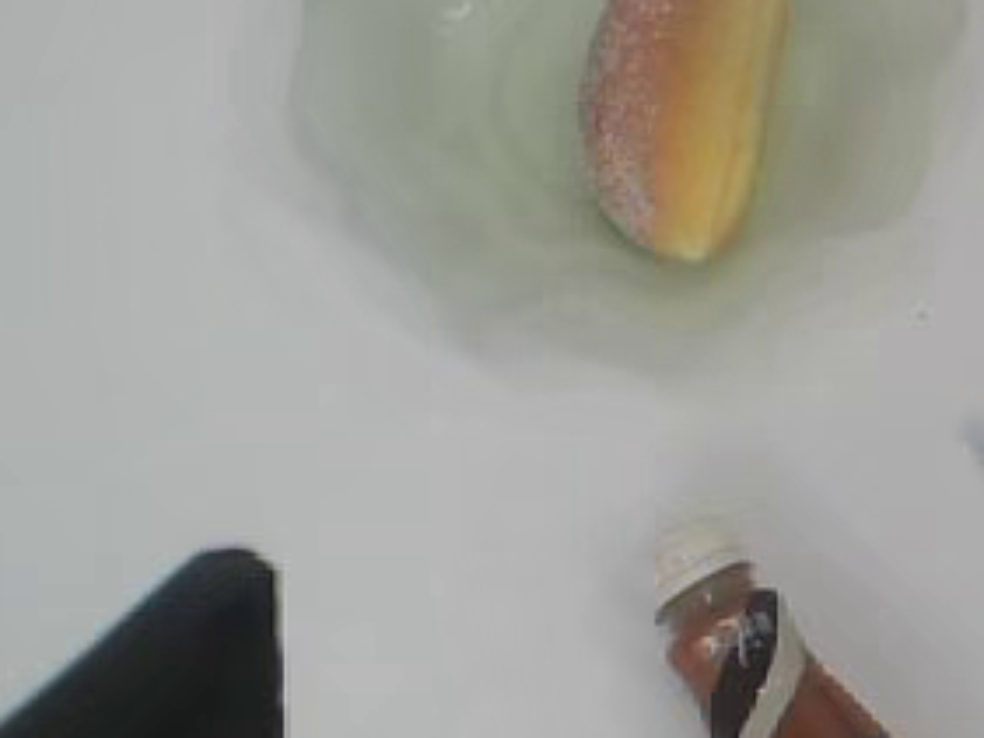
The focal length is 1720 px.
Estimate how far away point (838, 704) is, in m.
0.480
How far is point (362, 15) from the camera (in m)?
0.572
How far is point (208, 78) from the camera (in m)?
0.608
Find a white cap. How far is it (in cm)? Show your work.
Position in the image: (698, 550)
Endpoints: (657, 574), (732, 529)
Size in pixels = √((732 - 657)² + (574 - 529)²) = 87 px
Physical size ≈ 2.6 cm
Depth = focal length · physical size / size in pixels = 1720 · 2.6 / 87 = 51.4 cm
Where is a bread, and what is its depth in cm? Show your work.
Position in the image: (681, 64)
Endpoints: (587, 75), (766, 111)
Size in pixels = √((766 - 587)² + (111 - 75)²) = 183 px
Physical size ≈ 5.8 cm
Depth = focal length · physical size / size in pixels = 1720 · 5.8 / 183 = 54.5 cm
